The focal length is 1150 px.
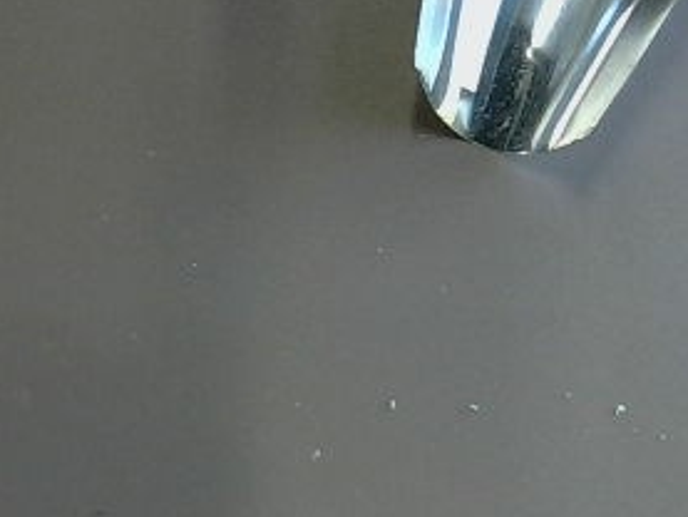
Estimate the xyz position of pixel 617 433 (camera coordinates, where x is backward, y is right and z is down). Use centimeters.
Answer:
(-40.6, 9.8, 6.3)

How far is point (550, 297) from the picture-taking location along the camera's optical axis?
1.353ft

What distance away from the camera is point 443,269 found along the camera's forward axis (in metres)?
0.414

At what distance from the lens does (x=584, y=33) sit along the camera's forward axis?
0.400 m

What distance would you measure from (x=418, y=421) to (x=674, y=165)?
0.433 feet

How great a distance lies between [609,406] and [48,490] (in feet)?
0.661

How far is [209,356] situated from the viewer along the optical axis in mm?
411

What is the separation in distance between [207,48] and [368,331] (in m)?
0.119

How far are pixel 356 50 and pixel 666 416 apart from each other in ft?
0.570

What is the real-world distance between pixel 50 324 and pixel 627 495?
8.44 inches

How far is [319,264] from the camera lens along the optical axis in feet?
1.362

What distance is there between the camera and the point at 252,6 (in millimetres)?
427

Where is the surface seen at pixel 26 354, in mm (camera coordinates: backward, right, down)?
(-412, -113, 34)

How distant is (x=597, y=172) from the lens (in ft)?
1.370

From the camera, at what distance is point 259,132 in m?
0.421

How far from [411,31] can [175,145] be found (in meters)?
0.096

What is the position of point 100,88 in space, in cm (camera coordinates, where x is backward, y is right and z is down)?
(-42.4, -8.9, -6.2)

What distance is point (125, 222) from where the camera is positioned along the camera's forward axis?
0.418 metres
